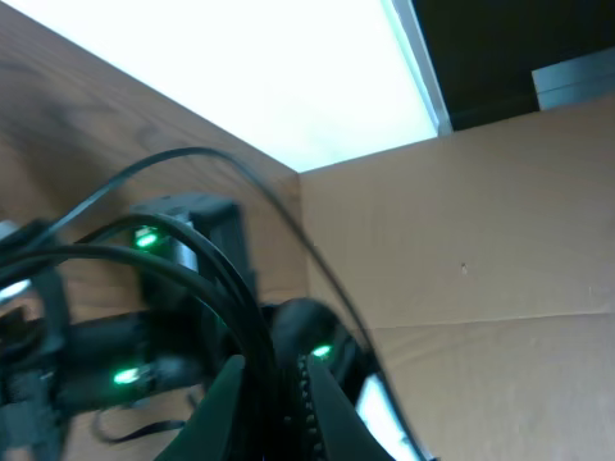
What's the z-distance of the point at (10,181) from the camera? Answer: 0.401 m.
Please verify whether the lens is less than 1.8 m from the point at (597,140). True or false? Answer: True.
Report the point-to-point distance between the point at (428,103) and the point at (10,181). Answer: 0.689 m.
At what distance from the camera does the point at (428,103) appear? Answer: 0.800 m.
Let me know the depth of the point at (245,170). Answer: 0.850 m.
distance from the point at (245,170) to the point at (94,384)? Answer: 0.653 m.
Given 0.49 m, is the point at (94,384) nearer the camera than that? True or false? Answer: True.
